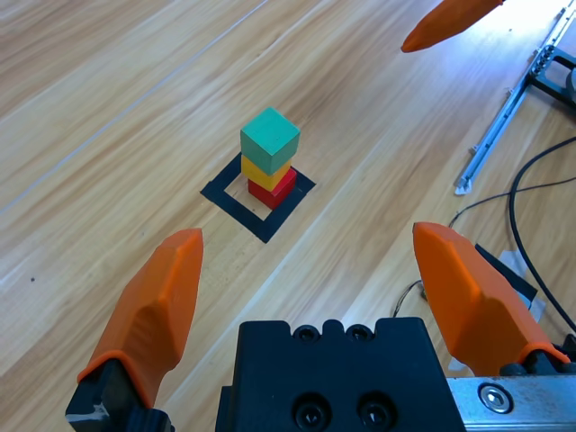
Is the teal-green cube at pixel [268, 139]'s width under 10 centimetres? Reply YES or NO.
YES.

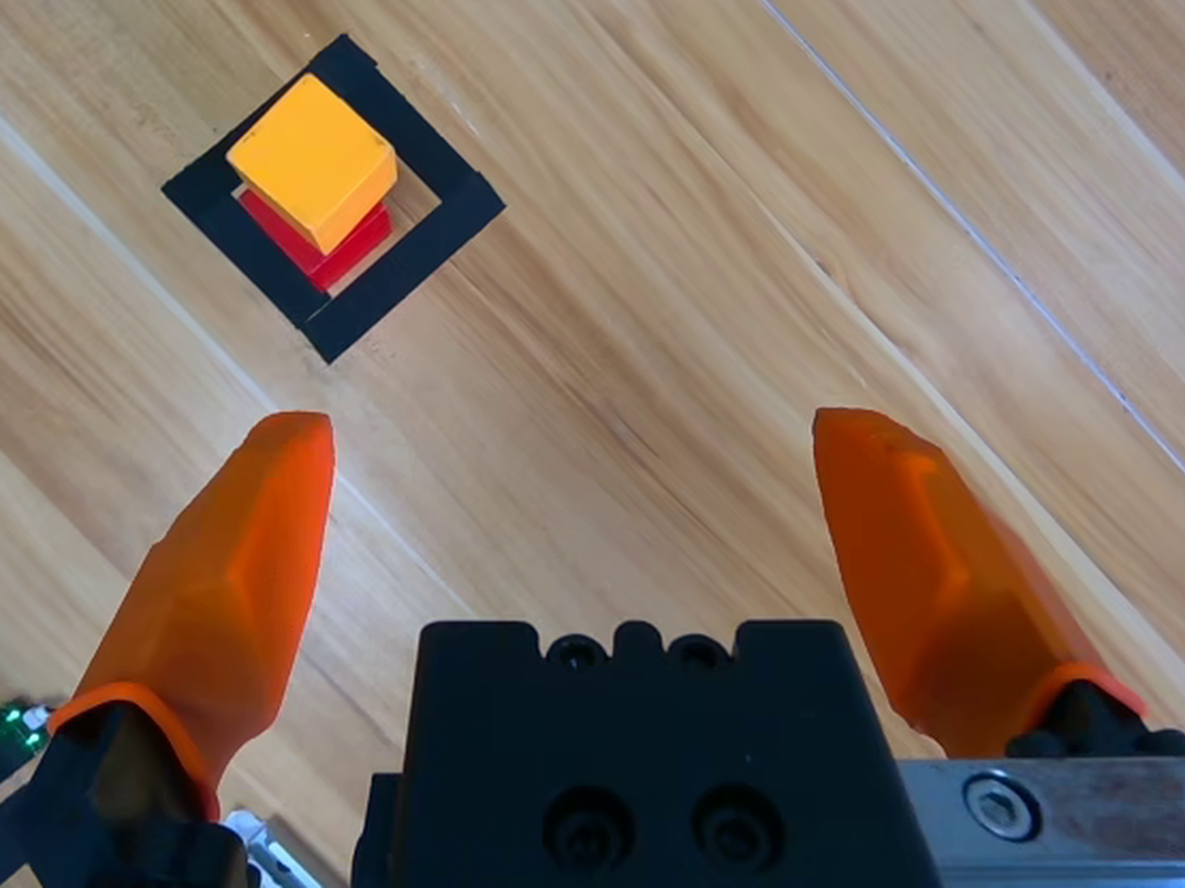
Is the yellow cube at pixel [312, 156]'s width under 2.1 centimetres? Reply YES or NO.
NO.

